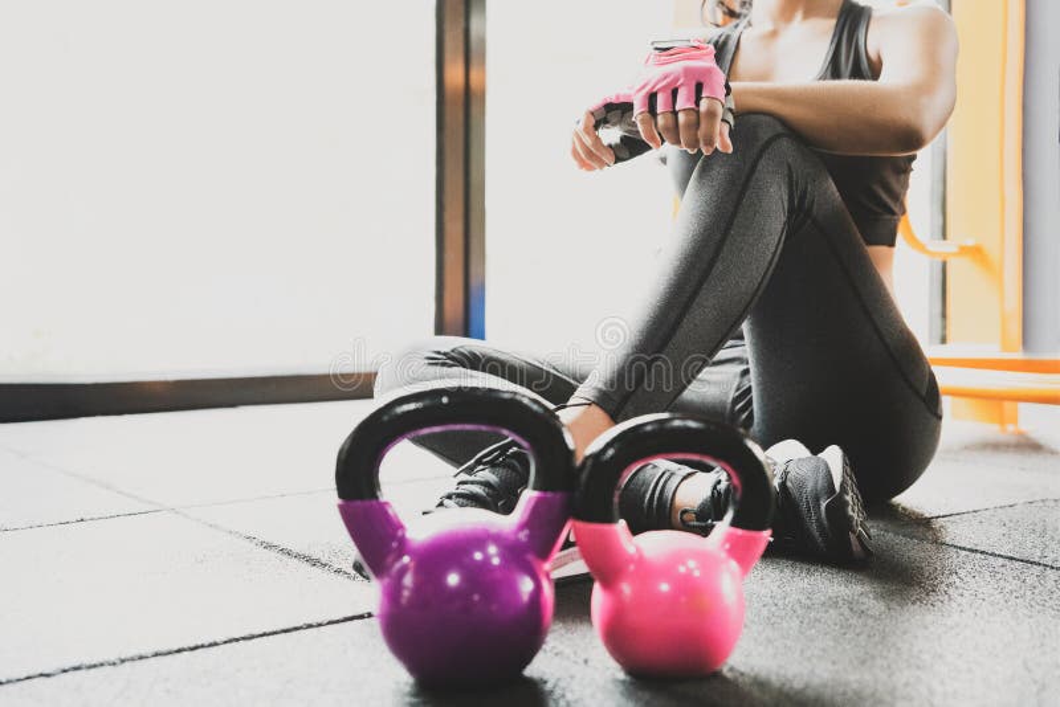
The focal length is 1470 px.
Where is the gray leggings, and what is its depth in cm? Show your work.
Position in the image: (782, 342)
Edges: (380, 370), (901, 318)
Size in the image = sqrt((901 - 380)^2 + (370 - 318)^2) = 524 px
Physical size: about 59.1 cm
Distance from the camera = focal length * physical size / size in the image = 1470 * 59.1 / 524 = 165.8 cm
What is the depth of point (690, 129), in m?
1.46
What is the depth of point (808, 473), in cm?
152.8
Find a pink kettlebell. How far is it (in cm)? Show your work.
Position in the image: (672, 565)
Edges: (664, 674), (677, 417)
Size in the image = sqrt((677 - 664)^2 + (674 - 417)^2) = 257 px
Physical size: about 20.7 cm
Distance from the camera = focal length * physical size / size in the image = 1470 * 20.7 / 257 = 118.4 cm
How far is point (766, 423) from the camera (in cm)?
176.2
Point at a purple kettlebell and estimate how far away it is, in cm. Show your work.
Position in the image: (460, 551)
Edges: (449, 384), (468, 683)
Size in the image = sqrt((468 - 449)^2 + (683 - 384)^2) = 300 px
Physical size: about 23.8 cm
Distance from the camera = focal length * physical size / size in the image = 1470 * 23.8 / 300 = 116.6 cm
